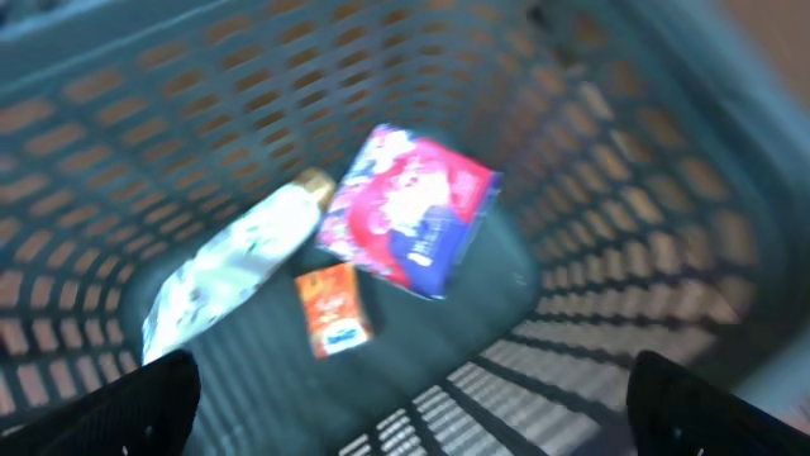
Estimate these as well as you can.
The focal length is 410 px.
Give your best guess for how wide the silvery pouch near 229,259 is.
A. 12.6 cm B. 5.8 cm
B. 5.8 cm
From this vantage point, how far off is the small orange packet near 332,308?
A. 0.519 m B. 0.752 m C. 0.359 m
C. 0.359 m
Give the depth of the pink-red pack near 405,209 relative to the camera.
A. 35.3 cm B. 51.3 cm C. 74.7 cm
A. 35.3 cm
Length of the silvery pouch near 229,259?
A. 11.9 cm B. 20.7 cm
B. 20.7 cm
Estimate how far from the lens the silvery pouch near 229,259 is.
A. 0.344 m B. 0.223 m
A. 0.344 m
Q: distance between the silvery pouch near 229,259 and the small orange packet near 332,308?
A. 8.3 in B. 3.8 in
B. 3.8 in
